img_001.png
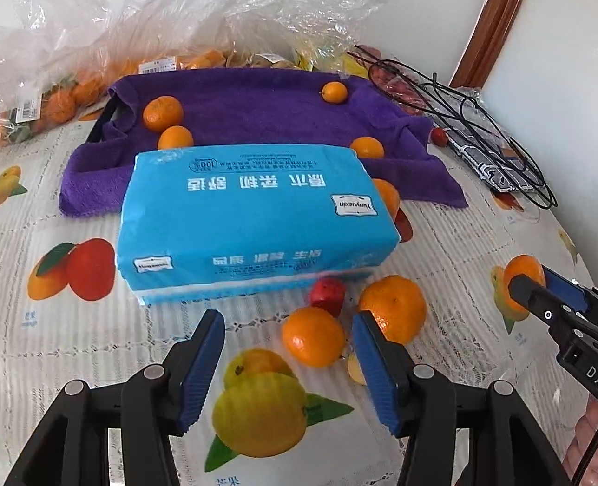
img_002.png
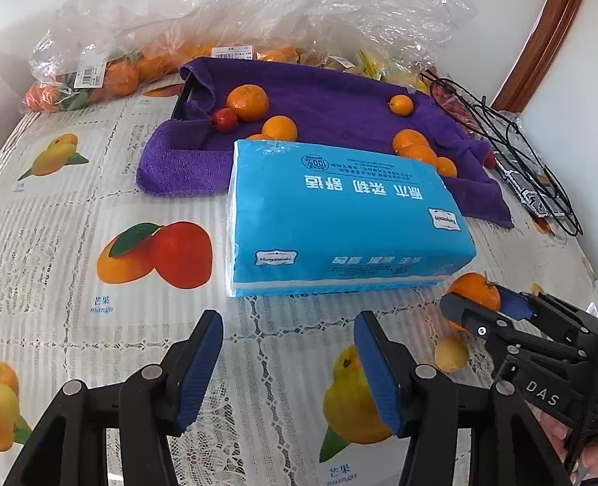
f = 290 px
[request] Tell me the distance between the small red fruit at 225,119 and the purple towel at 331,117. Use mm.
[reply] The distance is about 134 mm.
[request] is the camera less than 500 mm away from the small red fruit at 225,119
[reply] yes
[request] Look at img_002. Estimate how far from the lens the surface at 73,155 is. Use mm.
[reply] Around 205 mm.
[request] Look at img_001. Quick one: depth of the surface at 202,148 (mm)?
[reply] It's roughly 166 mm from the lens.
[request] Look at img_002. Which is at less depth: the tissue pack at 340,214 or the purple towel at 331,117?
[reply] Pretty sure it's the tissue pack.
